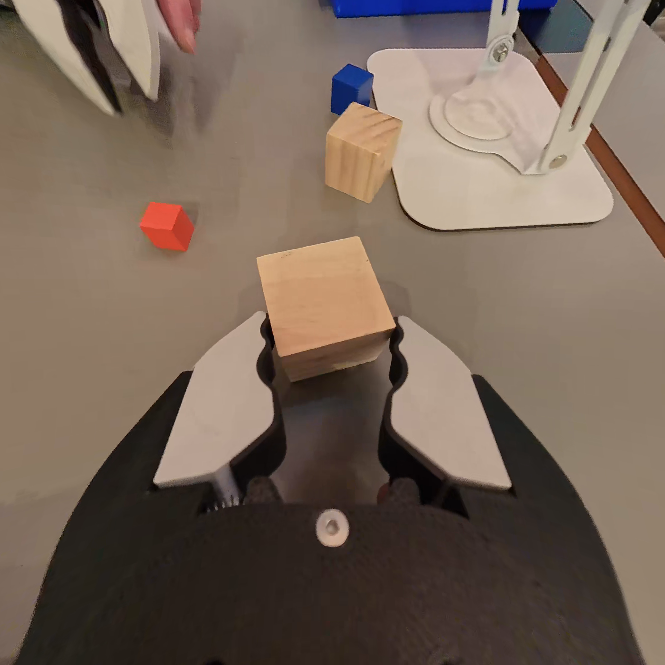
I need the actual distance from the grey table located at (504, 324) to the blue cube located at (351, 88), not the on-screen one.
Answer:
0.216m
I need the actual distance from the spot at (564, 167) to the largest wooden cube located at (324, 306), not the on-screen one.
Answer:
0.253m
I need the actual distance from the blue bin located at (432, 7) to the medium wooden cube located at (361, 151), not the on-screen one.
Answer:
0.294m
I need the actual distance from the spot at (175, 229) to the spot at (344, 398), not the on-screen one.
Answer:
0.145m
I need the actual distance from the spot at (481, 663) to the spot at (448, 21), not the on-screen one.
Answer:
0.491m
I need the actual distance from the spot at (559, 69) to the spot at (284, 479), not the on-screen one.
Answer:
0.454m
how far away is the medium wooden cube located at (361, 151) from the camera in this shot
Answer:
0.177m
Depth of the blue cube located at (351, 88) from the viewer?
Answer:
0.222m
